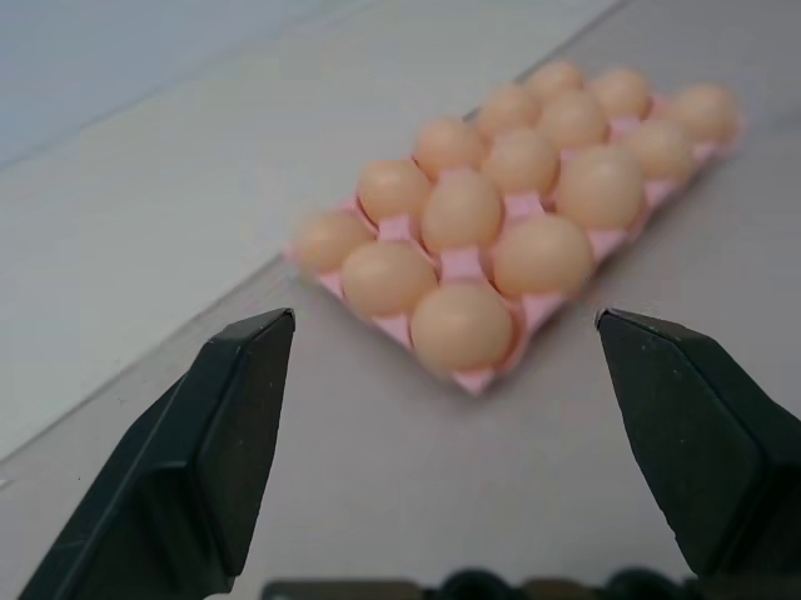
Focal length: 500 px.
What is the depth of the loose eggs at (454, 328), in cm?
20.0
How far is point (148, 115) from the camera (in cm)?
51.1
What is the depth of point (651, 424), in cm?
8.4
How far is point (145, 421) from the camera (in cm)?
6.5
